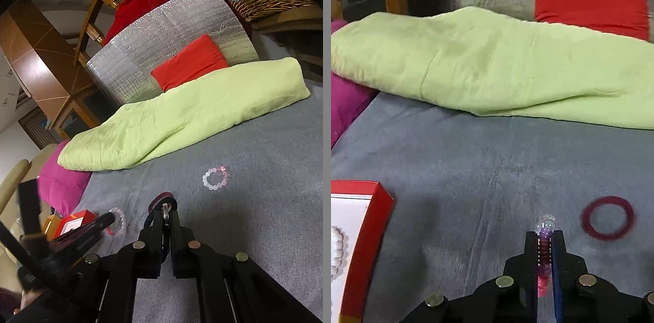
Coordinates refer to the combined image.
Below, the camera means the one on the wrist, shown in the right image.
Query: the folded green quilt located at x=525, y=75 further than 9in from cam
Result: Yes.
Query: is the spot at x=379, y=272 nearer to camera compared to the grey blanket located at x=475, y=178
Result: Yes.
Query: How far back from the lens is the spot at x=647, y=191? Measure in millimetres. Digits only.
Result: 191
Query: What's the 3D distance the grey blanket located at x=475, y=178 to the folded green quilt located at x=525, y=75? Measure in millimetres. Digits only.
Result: 162
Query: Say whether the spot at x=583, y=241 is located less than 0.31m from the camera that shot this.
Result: Yes.
